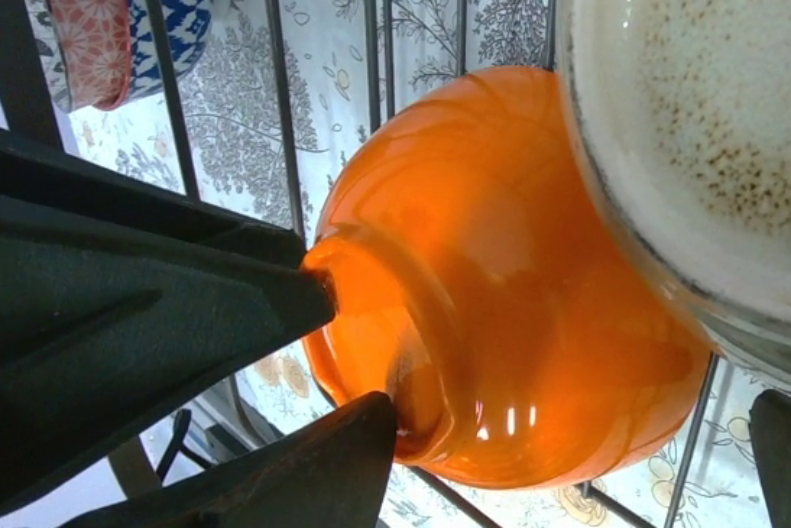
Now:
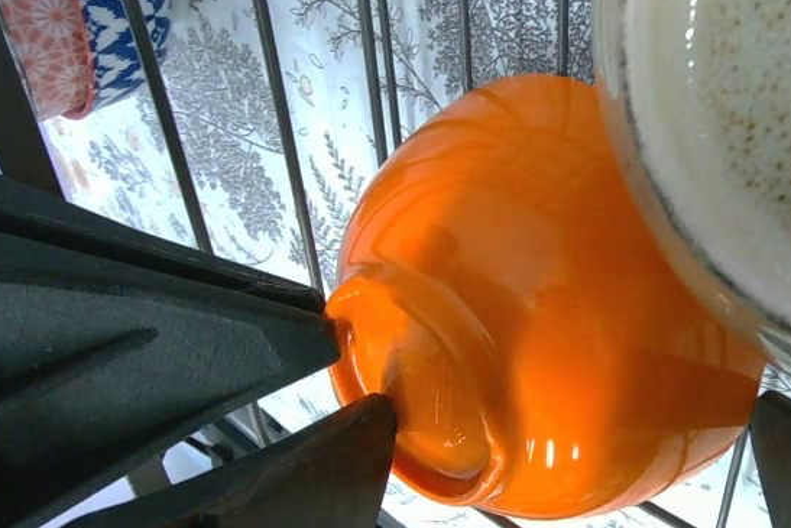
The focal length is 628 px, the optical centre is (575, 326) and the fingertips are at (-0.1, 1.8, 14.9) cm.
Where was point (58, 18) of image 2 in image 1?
[101, 0]
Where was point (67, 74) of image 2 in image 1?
[105, 59]
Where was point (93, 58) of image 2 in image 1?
[132, 44]
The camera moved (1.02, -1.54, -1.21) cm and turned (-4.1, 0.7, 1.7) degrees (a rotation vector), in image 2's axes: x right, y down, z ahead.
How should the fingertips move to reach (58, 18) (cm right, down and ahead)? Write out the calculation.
Match in image 1: (101, 0)
Lens distortion: small
Corrected for the turn = (101, 0) rotated by (4.1, -0.7, -1.7) degrees = (58, -48)
Shift in y = -48 − 18 = -66 px
Pixels from centre = -48 − 326 = -374 px
Depth = (focal length × move down − pixels from centre × move ahead) ÷ shift = (628 × (-1.54) − (-374) × (-1.21)) ÷ (-66) = (-967.12 − 452.54) ÷ (-66) = -1419.66 ÷ (-66) = 21.5 cm
Right of the camera ≈ -18.0 cm
Down from the camera ≈ -10.7 cm
Offset = (right, down, depth) − fingertips = (-18.0, -10.7, 21.5) − (-0.1, 1.8, 14.9) = (-17.9, -12.5, 6.6) cm
Between the fingers? no
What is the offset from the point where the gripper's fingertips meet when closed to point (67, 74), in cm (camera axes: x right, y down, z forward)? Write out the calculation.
Match in image 1: (105, 59)
Lens distortion: small
Corrected for the turn = (105, 59) rotated by (4.1, -0.7, -1.7) degrees = (68, 16)
Shift in y = 16 − 74 = -58 px
Pixels from centre = 16 − 326 = -310 px
Depth = (focal length × move down − pixels from centre × move ahead) ÷ shift = (628 × (-1.54) − (-310) × (-1.21)) ÷ (-58) = (-967.12 − 375.1) ÷ (-58) = -1342.22 ÷ (-58) = 23.1 cm
Right of the camera ≈ -19.0 cm
Down from the camera ≈ -9.4 cm
Offset = (right, down, depth) − fingertips = (-19.0, -9.4, 23.1) − (-0.1, 1.8, 14.9) = (-18.9, -11.2, 8.2) cm
Between the fingers? no
